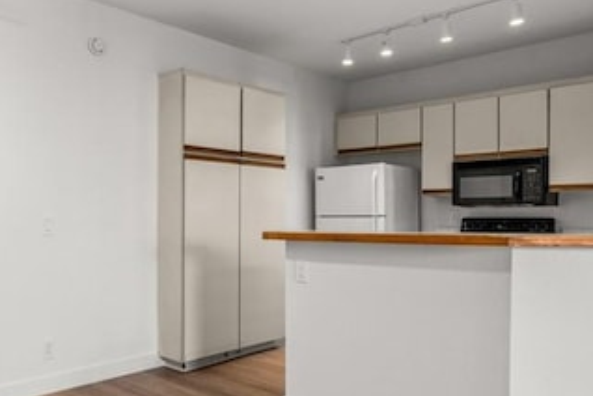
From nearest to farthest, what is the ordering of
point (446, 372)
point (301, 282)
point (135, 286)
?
point (446, 372) < point (301, 282) < point (135, 286)

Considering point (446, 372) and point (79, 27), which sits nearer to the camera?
point (446, 372)

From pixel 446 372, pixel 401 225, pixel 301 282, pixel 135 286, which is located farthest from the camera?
pixel 401 225

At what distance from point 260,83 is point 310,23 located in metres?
0.93

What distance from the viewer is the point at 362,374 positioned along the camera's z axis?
9.03 feet

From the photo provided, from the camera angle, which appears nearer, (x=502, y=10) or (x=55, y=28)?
(x=55, y=28)

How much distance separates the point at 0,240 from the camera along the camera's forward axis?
3.01 m

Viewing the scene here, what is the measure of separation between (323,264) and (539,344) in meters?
1.02

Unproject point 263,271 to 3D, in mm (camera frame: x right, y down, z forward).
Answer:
(-296, 613, 4528)

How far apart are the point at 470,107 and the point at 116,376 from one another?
363 centimetres

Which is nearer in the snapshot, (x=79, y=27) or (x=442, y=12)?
(x=79, y=27)

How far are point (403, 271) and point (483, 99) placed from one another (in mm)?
2769

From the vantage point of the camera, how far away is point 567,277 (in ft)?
7.89

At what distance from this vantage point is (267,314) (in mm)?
4535

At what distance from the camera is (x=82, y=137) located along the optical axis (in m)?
3.49

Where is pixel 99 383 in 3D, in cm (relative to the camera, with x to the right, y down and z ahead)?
(-132, 124, 345)

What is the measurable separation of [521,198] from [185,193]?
2659 millimetres

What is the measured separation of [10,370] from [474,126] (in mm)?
4066

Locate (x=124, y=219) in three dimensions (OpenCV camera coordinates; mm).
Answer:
(-1242, 154, 3752)

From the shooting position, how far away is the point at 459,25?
4.51 metres

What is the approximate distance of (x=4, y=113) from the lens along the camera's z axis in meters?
3.05

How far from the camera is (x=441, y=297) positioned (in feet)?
8.30

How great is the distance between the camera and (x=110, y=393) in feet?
10.8
